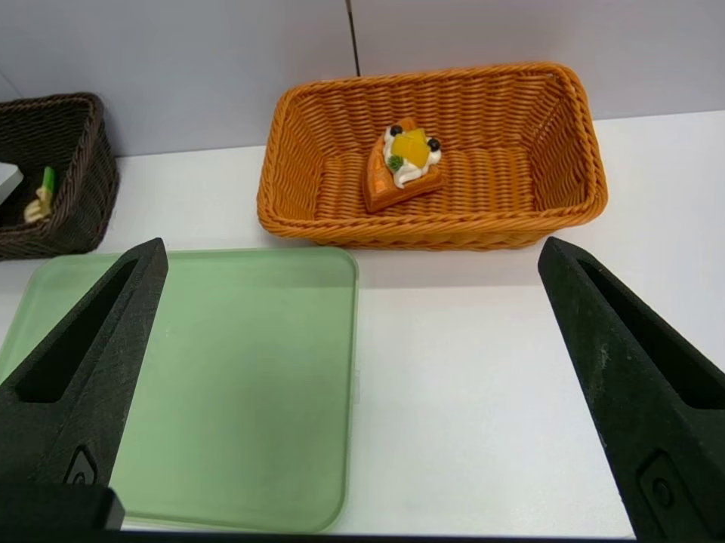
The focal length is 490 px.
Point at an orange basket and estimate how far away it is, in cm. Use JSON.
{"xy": [578, 135], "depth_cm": 42.7}
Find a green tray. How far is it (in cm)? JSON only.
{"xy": [236, 376], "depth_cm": 46.2}
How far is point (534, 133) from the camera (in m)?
0.502
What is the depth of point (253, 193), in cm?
58.1
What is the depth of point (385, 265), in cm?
49.3
